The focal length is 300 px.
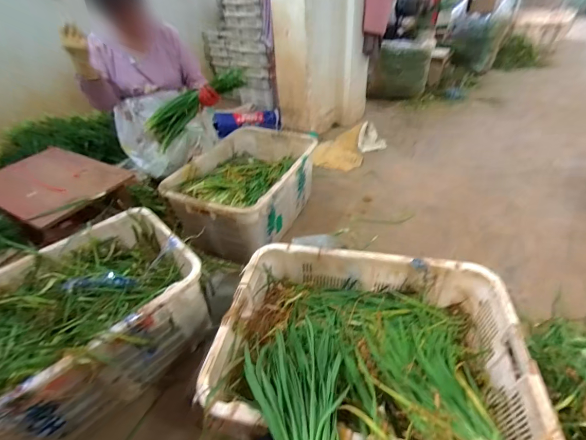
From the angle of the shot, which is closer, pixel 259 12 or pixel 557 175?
pixel 557 175

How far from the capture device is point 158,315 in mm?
904

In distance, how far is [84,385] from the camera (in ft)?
2.648

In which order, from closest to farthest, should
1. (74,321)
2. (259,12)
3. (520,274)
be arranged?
1. (74,321)
2. (520,274)
3. (259,12)

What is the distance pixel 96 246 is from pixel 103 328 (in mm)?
496

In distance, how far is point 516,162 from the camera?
1.985 meters

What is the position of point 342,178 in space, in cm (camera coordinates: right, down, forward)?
(31.0, -25.4, 185.3)

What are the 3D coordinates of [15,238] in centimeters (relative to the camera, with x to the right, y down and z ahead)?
(-158.4, 10.4, 177.0)

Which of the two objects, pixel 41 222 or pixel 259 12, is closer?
pixel 41 222

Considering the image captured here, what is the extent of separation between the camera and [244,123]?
237.3 cm

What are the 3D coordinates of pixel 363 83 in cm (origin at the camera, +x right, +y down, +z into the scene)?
(58.2, -111.8, 245.3)

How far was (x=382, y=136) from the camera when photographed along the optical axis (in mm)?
2318

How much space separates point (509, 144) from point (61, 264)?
9.184 feet

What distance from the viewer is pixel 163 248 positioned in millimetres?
1071

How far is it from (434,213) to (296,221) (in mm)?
734

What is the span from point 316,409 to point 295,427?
0.050 meters

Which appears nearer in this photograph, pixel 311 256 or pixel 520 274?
pixel 311 256

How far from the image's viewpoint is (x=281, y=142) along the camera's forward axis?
1.674 m

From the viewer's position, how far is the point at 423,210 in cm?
160.2

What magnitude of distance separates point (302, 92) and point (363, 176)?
32.76 inches

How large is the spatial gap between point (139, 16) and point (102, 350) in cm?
152.2

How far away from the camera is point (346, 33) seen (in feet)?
6.908

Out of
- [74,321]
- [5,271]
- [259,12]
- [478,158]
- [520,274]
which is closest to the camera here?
[74,321]
